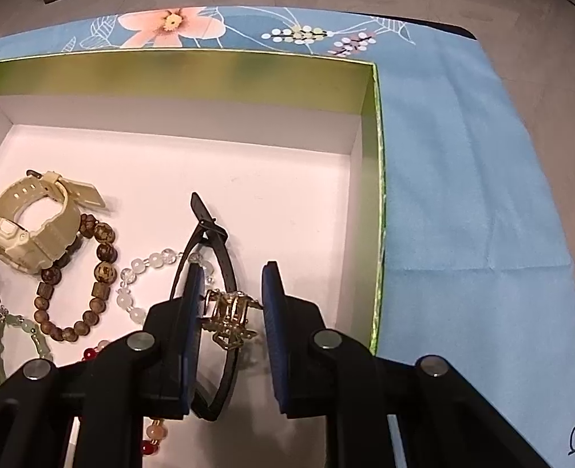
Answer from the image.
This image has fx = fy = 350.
i need the depth for the gold ornament at (230, 316)
Report lengths in millimeters.
Approximately 131 mm.
Depth-wise, which is further back, the point at (319, 382) or the point at (202, 156)?
The point at (202, 156).
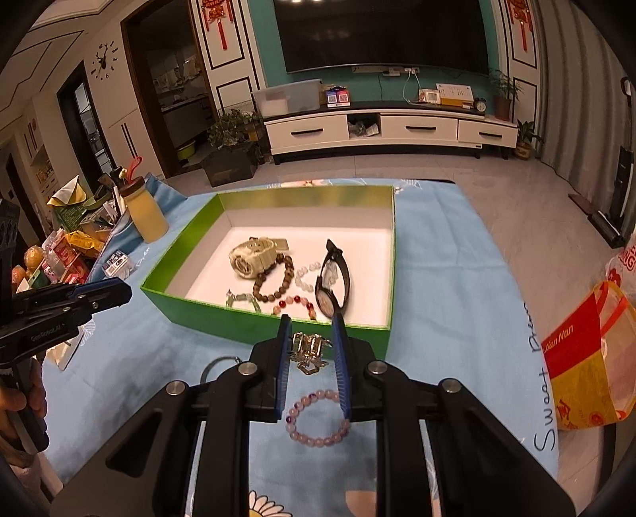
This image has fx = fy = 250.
i need the depth for the green box at (382, 337)
Report lengths in millimeters.
Approximately 167 mm.
Depth-wise, which is further back, the point at (229, 198) or the point at (212, 77)?
The point at (212, 77).
